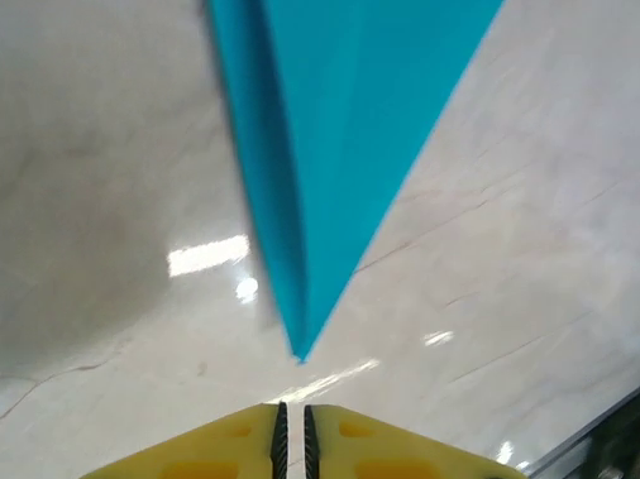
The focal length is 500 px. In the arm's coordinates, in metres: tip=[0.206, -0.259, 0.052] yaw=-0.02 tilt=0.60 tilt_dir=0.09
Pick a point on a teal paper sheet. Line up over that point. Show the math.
Teal paper sheet: at (347, 37)
Where the gripper would land: (208, 338)
Offset right in the picture ≈ 0.038 m
Offset up in the picture ≈ 0.068 m
Picture right, in the arm's axes = (cos(yaw), sin(yaw)) = (cos(-0.02), sin(-0.02)) = (1.000, -0.020)
Picture up, in the arm's axes = (-sin(yaw), cos(yaw)) = (0.020, 1.000)
Move = offset right × picture right + offset up × picture up = 0.038 × (1.000, -0.020) + 0.068 × (0.020, 1.000) = (0.039, 0.067) m
Target = tip + move = (0.206, -0.259) + (0.039, 0.067) = (0.245, -0.192) m
Length of the move = √(0.039² + 0.067²) = 0.078 m
Already lined up (within 0.02 m)? 0.078 ≥ 0.02, so no
